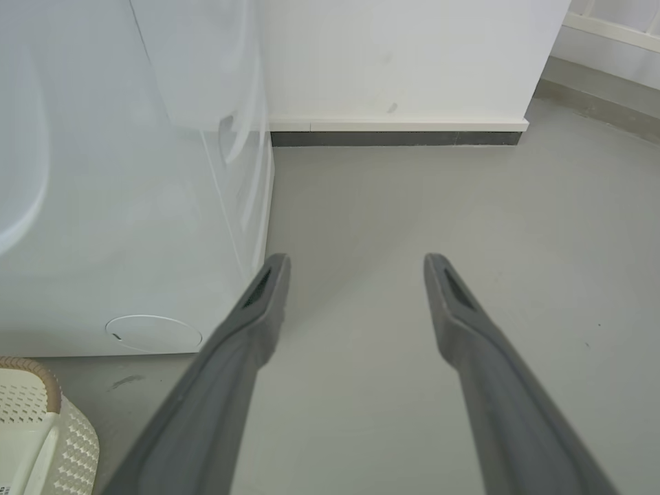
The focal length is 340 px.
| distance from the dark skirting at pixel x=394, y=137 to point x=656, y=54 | 101.4 cm |
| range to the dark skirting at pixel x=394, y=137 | 90.3 cm |
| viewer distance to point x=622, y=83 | 110.6 cm |
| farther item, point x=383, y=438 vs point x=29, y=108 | point x=383, y=438 |
